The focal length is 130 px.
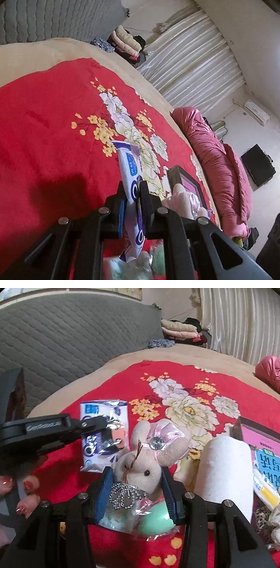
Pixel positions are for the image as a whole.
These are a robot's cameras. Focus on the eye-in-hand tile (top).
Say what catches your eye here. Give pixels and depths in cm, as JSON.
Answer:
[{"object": "red floral blanket", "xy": [27, 140], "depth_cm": 12.5}]

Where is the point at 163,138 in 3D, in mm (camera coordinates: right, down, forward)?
(105, -10, 581)

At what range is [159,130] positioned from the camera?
0.597 m

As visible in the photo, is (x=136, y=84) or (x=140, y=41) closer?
(x=136, y=84)

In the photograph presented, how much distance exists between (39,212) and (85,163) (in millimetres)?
107

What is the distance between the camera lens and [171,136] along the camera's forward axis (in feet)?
2.286

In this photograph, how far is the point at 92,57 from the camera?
570 mm

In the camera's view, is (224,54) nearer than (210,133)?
No

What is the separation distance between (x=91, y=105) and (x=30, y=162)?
21.2 centimetres

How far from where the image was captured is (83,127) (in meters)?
0.230

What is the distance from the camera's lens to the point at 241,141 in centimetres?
236.2

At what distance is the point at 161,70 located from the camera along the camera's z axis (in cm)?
253.9

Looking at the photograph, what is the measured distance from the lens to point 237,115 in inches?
111.56

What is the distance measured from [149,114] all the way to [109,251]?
0.557 meters

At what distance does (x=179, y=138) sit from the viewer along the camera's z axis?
0.801m

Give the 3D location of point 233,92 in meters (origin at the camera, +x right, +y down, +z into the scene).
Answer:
(2.548, -1.351, 2.770)

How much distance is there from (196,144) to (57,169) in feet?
3.797
